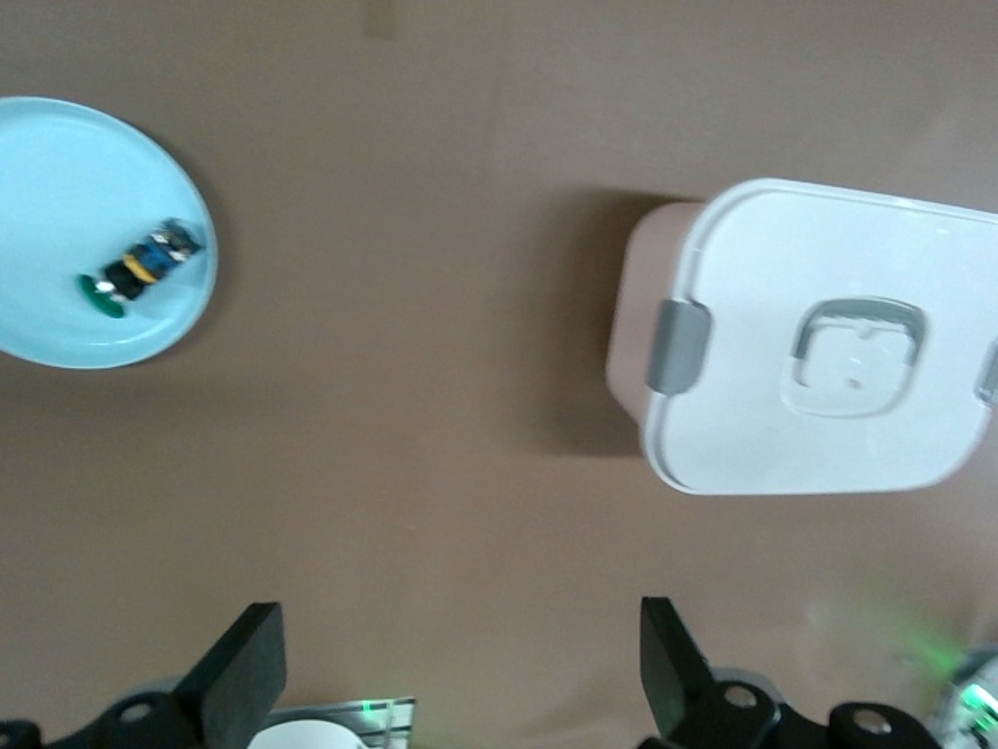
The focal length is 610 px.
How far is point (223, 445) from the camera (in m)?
0.510
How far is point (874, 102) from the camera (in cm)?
56.1
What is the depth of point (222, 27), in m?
0.415
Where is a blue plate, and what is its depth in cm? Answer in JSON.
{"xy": [88, 186], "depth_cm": 42.3}
